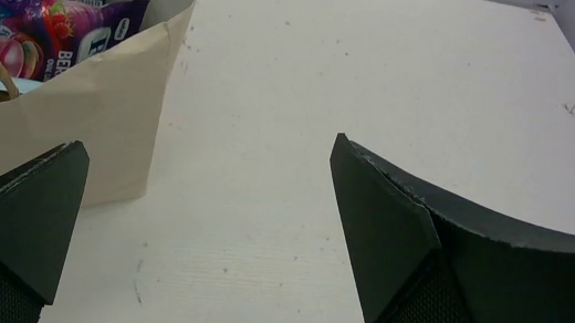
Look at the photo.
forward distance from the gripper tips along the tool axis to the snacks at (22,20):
17.2 cm
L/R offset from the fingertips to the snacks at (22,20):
14.1 cm left
